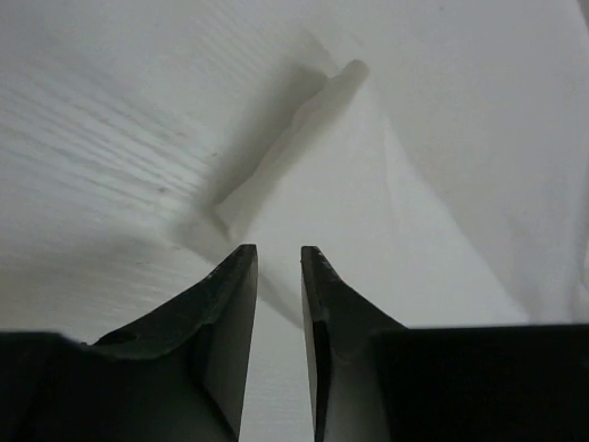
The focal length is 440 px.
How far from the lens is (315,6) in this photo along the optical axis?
0.219 m

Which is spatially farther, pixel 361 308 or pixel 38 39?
pixel 38 39

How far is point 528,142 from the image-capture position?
0.430m

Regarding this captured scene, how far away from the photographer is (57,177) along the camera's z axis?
0.147 meters

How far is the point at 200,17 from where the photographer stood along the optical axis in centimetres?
17.7

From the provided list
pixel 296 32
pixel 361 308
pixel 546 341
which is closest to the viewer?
pixel 546 341

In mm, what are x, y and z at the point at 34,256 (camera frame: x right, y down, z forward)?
(-86, 12, 145)

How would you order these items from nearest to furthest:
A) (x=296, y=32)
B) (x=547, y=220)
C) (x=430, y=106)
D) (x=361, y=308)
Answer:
(x=361, y=308)
(x=296, y=32)
(x=430, y=106)
(x=547, y=220)

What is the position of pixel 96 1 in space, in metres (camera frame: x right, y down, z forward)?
(-0.069, -0.076, 0.149)

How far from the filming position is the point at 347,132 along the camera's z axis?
217 mm

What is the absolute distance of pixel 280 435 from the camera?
23.3cm

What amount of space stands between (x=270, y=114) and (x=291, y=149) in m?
0.019

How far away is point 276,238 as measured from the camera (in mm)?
210

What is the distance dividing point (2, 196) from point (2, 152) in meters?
0.014

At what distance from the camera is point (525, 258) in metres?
0.452

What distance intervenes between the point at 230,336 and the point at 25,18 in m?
0.118

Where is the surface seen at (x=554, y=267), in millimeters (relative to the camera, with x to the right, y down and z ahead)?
(305, 54, 520)

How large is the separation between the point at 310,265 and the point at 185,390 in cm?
6.0

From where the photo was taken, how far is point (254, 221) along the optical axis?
0.201 meters

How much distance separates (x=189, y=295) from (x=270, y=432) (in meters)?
0.158

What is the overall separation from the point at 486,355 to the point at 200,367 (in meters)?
0.055

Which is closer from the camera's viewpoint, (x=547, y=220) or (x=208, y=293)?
(x=208, y=293)

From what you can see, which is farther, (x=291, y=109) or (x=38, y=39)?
(x=291, y=109)
